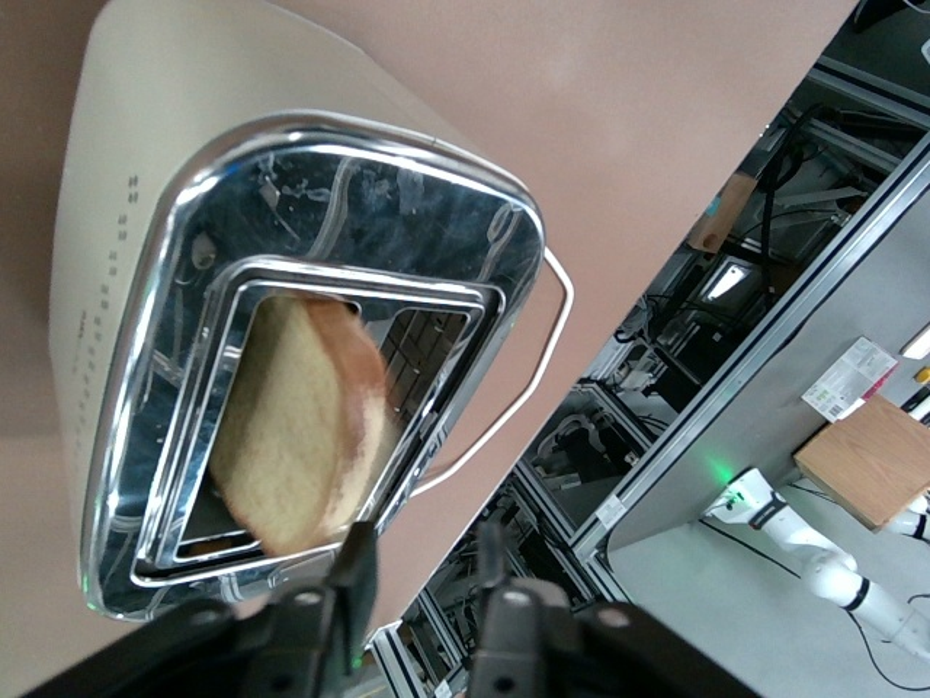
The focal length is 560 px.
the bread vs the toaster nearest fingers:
the bread
